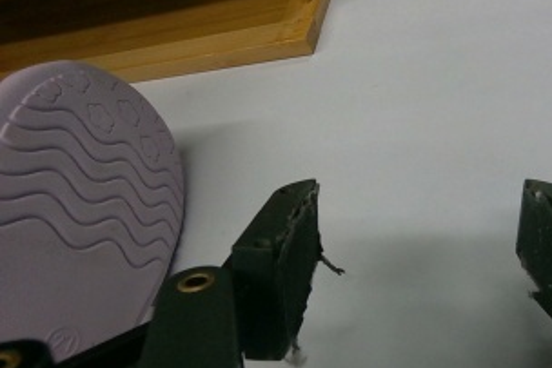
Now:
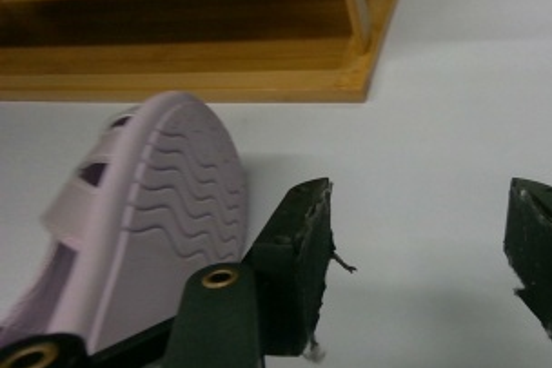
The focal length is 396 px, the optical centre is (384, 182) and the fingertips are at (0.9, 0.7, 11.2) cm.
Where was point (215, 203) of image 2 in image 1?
[126, 184]
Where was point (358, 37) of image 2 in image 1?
out of view
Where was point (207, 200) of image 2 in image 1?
[113, 181]
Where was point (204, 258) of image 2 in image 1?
[114, 247]
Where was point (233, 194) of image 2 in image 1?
[158, 173]
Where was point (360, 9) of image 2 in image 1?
out of view
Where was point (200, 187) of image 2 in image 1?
[100, 167]
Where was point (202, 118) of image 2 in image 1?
[102, 89]
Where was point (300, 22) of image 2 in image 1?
out of view
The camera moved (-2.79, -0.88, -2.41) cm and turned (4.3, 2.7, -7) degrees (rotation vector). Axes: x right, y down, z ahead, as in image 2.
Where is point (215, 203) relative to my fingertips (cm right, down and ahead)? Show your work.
Match in image 1: (126, 184)
Lens distortion: small
Without the rotation = (126, 184) rotated by (-4.3, -2.7, 7) degrees = (98, 181)
Shift in x = 98 - 215 = -117 px
Pixels from centre = 98 - 384 = -286 px
Depth = (focal length * move right - pixels from centre * move ahead) / shift = (396 * (-2.79) - (-286) * (-2.41)) / (-117) = (-1104.84 - 689.26) / (-117) = -1794.1 / (-117) = 15.3 cm
Right of the camera = (x - centre x) * depth / focal length = (215 - 384) * 15.3 / 396 = -6.5 cm
Down from the camera = (y - centre y) * depth / focal length = (203 - 182) * 15.3 / 396 = 0.8 cm
Offset = (right, down, depth) - fingertips = (-6.5, 0.8, 15.3) - (0.9, 0.7, 11.2) = (-7.4, 0.1, 4.1) cm
Is that point where the fingertips would close? no
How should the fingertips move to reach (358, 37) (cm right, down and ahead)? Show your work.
Match in image 1: out of view, so can't triangulate
Estimated depth: about 24.1 cm
Right of the camera = (x - centre x) * depth / focal length = (358 - 384) * 24.1 / 396 = -1.6 cm
Down from the camera = (y - centre y) * depth / focal length = (37 - 182) * 24.1 / 396 = -8.8 cm
Offset = (right, down, depth) - fingertips = (-1.6, -8.8, 24.1) - (0.9, 0.7, 11.2) = (-2.5, -9.5, 12.9) cm
Is that point where the fingertips would close? no
